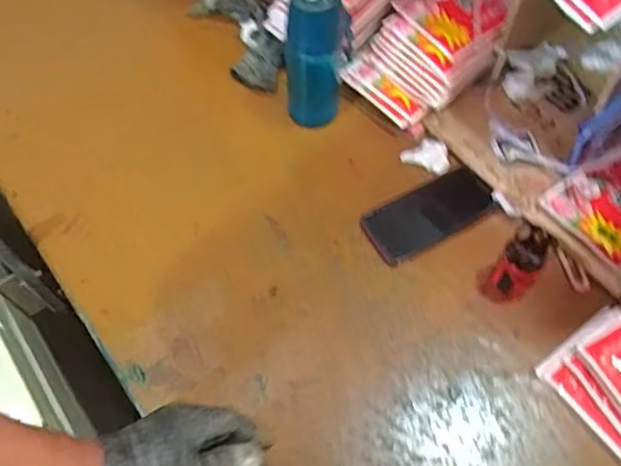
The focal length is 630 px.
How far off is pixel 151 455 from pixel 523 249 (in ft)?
1.411

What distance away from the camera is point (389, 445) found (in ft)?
2.253

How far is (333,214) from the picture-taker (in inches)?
31.35

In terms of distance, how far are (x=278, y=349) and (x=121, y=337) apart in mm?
188

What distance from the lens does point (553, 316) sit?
0.737 m

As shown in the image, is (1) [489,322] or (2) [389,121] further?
(2) [389,121]

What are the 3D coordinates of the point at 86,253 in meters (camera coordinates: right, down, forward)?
(-0.290, 0.027, 0.807)

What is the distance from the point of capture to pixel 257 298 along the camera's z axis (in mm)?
759

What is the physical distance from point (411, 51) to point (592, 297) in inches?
14.83

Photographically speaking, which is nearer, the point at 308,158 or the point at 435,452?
the point at 435,452

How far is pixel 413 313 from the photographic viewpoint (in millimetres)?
743

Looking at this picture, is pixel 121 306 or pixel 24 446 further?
pixel 121 306

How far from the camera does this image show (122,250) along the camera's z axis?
0.807 meters

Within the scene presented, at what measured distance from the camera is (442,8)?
827mm

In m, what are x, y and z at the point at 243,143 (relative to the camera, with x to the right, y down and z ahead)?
(-0.095, -0.126, 0.886)

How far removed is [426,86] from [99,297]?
0.498 m

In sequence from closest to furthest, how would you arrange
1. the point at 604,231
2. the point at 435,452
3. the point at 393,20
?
the point at 435,452 < the point at 604,231 < the point at 393,20

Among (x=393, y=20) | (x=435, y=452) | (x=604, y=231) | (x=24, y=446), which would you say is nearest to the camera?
(x=24, y=446)

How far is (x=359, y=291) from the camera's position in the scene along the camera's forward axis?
2.490ft

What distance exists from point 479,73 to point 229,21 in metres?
0.392

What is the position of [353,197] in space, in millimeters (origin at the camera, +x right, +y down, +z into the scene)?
(55, -45, 812)

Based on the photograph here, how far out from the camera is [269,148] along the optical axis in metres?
0.854

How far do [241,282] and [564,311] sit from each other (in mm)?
377
